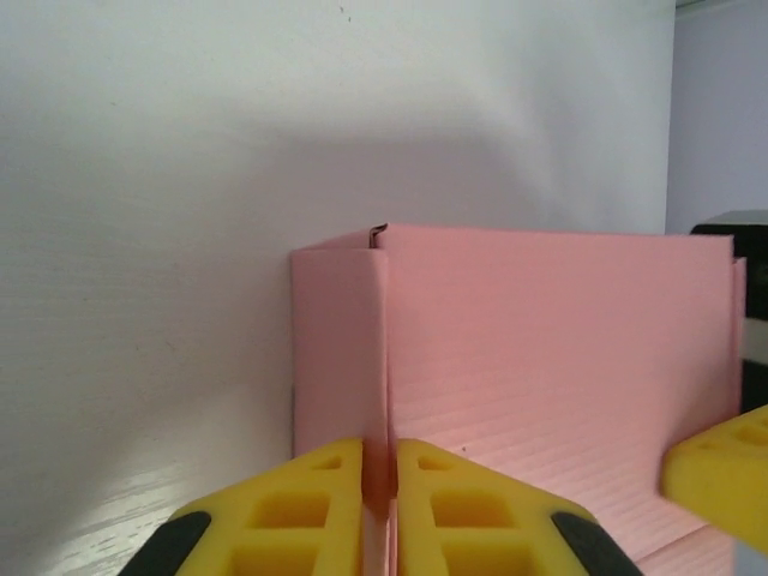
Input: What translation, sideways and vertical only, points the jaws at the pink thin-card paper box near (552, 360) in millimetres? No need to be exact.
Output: 40 right; 4 up
